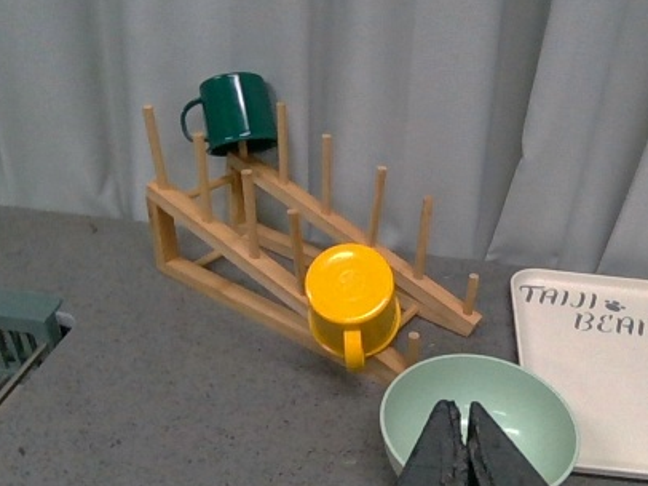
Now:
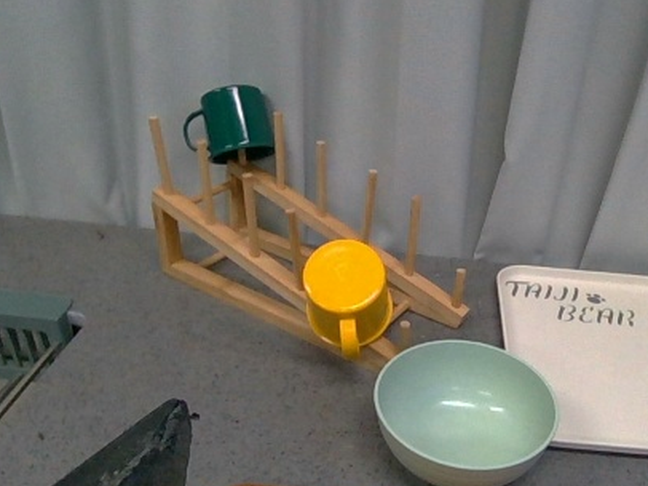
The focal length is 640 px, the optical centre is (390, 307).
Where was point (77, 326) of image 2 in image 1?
[66, 328]
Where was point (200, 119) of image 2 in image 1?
[198, 108]
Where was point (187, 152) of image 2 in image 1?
[184, 144]
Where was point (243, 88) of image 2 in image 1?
[245, 76]
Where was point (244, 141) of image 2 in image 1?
[246, 133]
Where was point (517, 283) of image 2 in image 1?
[532, 288]
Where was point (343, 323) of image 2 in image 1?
[348, 335]
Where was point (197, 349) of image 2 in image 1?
[191, 355]
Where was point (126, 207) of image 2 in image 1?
[121, 198]
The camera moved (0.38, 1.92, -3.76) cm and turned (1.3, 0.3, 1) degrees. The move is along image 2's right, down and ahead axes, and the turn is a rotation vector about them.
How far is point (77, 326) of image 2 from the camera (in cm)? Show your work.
Match in image 1: (66, 328)
Lens distortion: small
With the camera's turn undone = (66, 328) rotated by (-1.3, -0.3, -1) degrees = (62, 348)
Parallax in y = 348 − 326 = 22 px
Pixels from centre = 348 − 307 = 41 px
Depth = (focal length × move down − pixels from centre × move ahead) / parallax = (640 × 1.92 − 41 × (-3.76)) / 22 = (1228.8 − (-154.16)) / 22 = 1382.96 / 22 = 62.9 cm
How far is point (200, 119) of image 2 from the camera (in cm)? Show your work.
Match in image 1: (198, 108)
Lens distortion: small
With the camera's turn undone = (198, 108) rotated by (-1.3, -0.3, -1) degrees = (192, 127)
Parallax in x = 192 − 200 = -8 px, too small to triangulate
Depth by eye ≈ 71.1 cm
